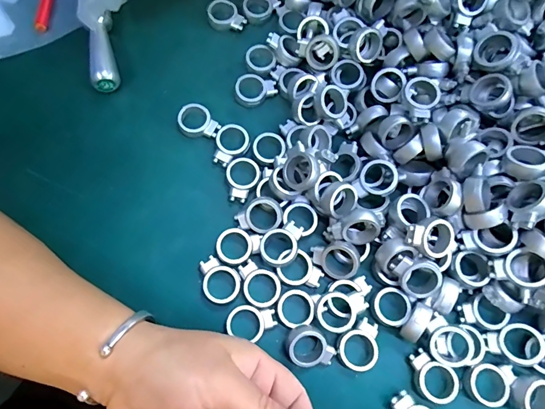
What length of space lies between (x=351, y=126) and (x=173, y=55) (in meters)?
0.163

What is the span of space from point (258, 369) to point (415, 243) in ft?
0.418

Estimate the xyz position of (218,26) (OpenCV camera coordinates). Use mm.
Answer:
(-47, -152, 316)

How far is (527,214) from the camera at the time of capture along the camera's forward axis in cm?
24.5

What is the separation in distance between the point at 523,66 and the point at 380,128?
0.347ft

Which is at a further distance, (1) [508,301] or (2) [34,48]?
(2) [34,48]

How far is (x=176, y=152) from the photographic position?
0.956 feet

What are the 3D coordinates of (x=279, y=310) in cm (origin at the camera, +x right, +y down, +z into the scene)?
(0.5, 7.2, 25.4)

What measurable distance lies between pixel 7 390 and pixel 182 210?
0.261 m

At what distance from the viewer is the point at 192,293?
264 millimetres

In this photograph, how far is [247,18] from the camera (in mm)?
322

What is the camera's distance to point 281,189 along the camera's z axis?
26.9 cm

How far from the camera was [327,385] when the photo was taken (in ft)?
0.824

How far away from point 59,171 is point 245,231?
0.154m

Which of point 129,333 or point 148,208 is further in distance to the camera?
point 148,208

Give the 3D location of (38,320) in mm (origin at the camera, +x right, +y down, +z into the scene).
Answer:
(-130, 65, 200)

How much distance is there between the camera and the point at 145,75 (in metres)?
0.306

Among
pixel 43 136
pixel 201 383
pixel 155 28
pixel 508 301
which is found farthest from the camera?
pixel 155 28

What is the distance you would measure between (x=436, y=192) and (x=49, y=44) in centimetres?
33.5

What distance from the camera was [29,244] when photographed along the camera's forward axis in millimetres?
224

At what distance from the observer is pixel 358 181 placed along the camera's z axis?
10.78 inches

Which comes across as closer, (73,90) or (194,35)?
(73,90)

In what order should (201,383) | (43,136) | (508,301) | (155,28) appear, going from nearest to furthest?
(201,383)
(508,301)
(43,136)
(155,28)
